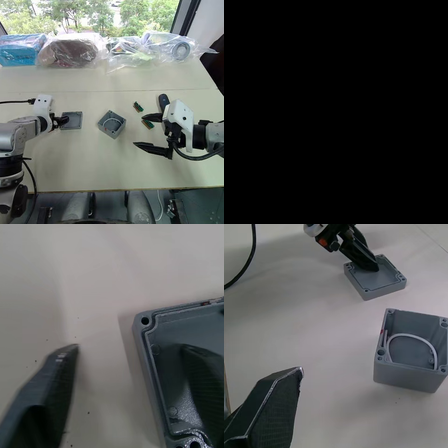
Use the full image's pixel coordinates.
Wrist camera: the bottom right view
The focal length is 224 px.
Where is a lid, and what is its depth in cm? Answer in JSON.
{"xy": [375, 277], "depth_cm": 35.8}
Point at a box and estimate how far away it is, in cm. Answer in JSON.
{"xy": [412, 351], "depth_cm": 26.7}
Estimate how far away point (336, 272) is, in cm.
36.1
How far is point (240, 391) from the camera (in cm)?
25.0
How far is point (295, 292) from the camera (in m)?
0.34
